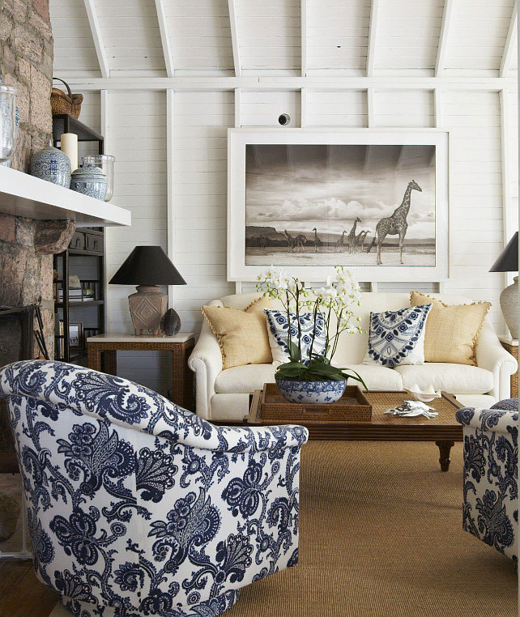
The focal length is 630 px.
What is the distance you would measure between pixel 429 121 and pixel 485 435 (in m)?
3.52

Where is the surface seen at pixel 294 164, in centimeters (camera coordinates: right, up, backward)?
(28, 116, -512)

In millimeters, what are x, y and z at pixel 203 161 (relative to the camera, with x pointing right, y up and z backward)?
(-465, 1215, -5230)

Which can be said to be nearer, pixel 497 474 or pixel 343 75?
pixel 497 474

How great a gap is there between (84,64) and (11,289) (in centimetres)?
289

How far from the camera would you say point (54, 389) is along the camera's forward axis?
1.71 metres

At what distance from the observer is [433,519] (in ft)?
9.48

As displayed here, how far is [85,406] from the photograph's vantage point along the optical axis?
1691 millimetres

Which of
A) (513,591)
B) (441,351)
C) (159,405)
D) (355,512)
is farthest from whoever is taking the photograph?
(441,351)

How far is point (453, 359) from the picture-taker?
14.9ft

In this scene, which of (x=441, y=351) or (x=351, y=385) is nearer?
(x=351, y=385)

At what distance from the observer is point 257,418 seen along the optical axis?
3025mm

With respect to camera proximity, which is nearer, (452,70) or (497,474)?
(497,474)

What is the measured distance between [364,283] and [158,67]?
2.45 m

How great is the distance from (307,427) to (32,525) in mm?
1320

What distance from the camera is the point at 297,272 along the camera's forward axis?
5.13 metres

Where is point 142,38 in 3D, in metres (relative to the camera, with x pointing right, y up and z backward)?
(-0.93, 2.15, -5.05)

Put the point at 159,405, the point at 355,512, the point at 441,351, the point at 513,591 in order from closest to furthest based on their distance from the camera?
the point at 159,405, the point at 513,591, the point at 355,512, the point at 441,351

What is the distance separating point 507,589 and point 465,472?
44 centimetres

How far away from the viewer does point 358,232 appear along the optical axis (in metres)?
5.12

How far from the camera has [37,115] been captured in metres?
3.25

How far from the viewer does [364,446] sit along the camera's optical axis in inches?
167

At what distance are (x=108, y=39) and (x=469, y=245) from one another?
3.35m
